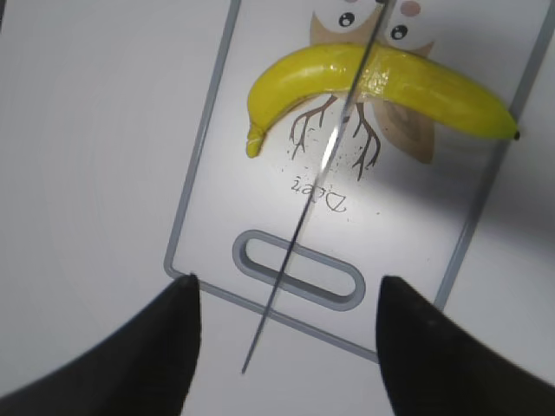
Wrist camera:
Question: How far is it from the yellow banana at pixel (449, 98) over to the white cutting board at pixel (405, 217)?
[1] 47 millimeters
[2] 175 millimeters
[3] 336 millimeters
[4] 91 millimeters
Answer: [4] 91 millimeters

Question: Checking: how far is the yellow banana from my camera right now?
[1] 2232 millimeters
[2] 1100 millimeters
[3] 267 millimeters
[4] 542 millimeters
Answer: [3] 267 millimeters

